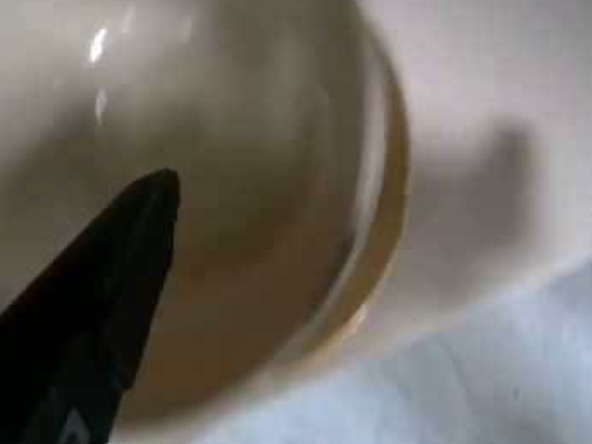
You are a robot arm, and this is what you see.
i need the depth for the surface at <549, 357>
55.2 centimetres
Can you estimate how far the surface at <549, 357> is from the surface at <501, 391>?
6.2 centimetres
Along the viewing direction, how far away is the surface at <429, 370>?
60.5 centimetres
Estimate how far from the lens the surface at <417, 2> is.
19.3 centimetres
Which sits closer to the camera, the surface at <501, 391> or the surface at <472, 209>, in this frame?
the surface at <472, 209>
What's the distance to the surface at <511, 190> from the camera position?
18.2 centimetres
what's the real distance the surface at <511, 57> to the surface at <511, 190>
4.5 centimetres
